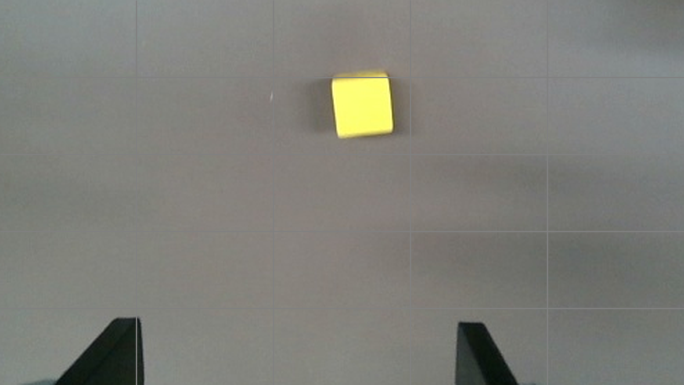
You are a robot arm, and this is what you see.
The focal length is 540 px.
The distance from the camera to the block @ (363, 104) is 48.7 cm.
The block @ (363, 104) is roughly 5.3 cm across.
